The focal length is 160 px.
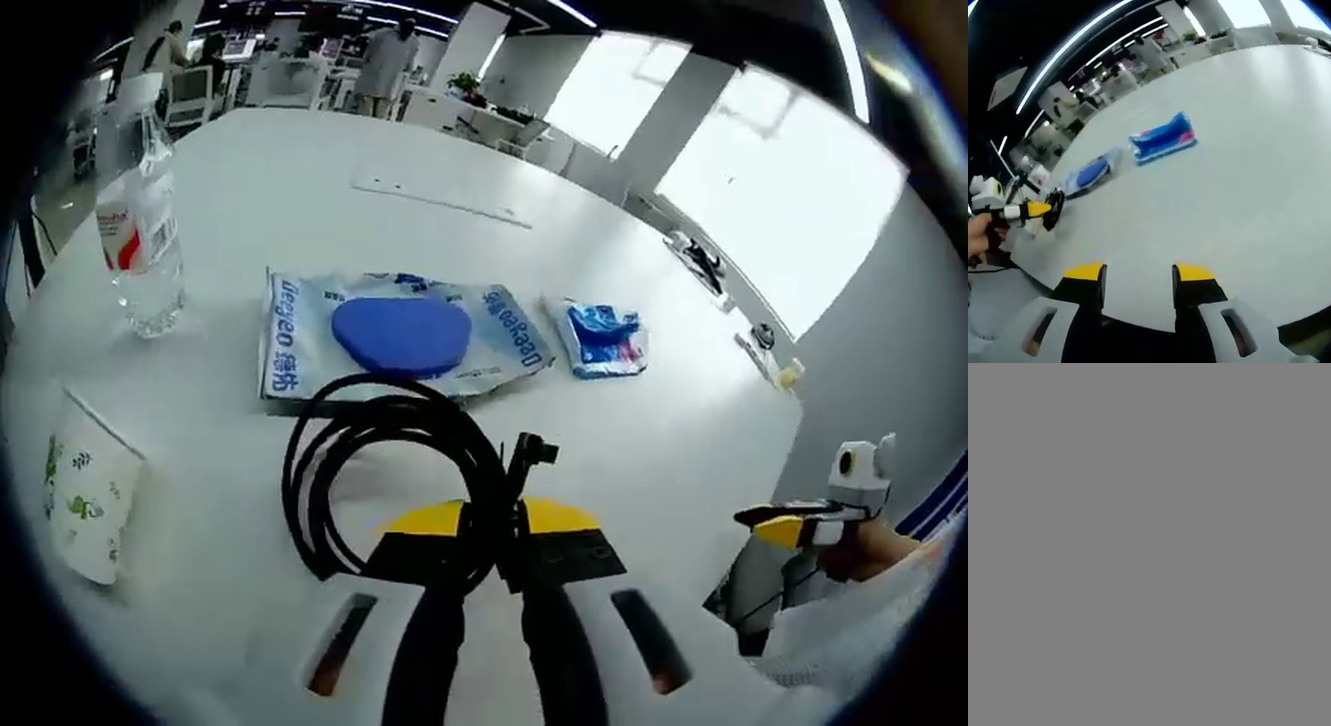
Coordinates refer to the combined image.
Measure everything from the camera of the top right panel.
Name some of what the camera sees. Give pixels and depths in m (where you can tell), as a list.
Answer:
- mouse pad bag (1091, 172): 0.396 m
- white table (1249, 188): 0.163 m
- cable (1053, 210)

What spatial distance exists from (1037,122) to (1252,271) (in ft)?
18.061

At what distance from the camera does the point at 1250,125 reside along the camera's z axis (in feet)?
0.730

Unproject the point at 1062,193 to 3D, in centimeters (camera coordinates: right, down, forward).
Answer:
(-18.5, 2.4, 30.7)

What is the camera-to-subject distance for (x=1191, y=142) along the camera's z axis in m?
0.265

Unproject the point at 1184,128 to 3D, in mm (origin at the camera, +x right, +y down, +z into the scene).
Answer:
(68, -101, 288)

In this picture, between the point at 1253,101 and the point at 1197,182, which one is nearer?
the point at 1197,182

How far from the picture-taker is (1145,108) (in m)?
0.561

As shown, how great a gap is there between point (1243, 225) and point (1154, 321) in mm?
135

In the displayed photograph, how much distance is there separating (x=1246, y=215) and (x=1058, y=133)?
4.854 meters

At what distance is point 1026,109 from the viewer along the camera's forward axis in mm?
3430

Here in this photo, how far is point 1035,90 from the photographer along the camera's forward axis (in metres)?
3.301

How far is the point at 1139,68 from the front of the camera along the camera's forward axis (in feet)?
8.458

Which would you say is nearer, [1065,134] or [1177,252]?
[1177,252]

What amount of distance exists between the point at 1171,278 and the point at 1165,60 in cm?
303.1

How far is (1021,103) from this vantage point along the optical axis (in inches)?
120.29

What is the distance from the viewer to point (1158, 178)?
0.851 ft
